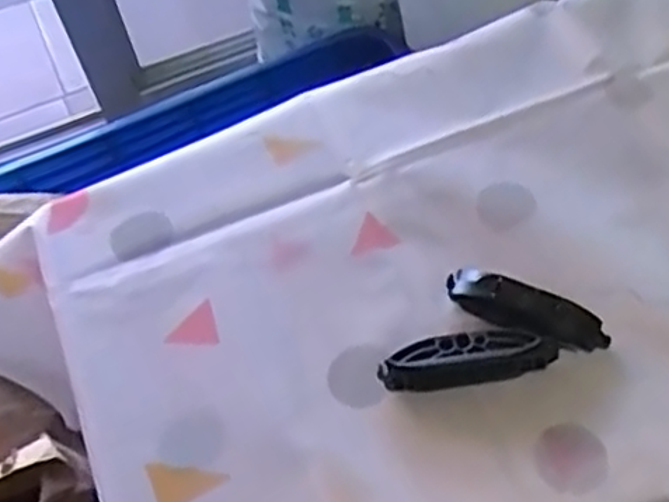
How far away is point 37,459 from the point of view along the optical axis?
2.111ft

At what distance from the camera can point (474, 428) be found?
391mm

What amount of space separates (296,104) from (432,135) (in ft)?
0.288

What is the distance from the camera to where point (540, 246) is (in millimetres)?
429

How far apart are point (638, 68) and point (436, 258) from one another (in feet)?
0.619

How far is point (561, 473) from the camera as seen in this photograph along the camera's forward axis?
373 millimetres

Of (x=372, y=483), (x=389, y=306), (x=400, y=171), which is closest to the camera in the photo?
(x=372, y=483)

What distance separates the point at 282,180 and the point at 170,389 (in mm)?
129

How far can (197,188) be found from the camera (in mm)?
481

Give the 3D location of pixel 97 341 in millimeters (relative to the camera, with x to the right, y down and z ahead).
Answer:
(-113, 42, 432)

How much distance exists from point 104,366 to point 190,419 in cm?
5.2

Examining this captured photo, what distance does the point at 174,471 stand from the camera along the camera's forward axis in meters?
0.397

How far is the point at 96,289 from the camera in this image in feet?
1.481

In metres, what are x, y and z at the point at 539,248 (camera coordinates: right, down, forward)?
(0.107, -0.001, 0.428)

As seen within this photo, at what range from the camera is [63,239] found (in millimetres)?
471

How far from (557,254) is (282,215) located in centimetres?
15.0

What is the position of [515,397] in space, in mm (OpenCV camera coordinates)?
(85, 68, 395)

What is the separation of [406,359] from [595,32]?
261 millimetres

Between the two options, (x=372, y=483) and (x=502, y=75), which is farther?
(x=502, y=75)

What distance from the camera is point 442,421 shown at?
0.394m

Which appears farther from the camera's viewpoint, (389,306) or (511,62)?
(511,62)

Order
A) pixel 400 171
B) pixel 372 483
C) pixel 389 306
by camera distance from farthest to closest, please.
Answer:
pixel 400 171, pixel 389 306, pixel 372 483

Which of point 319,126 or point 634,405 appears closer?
point 634,405
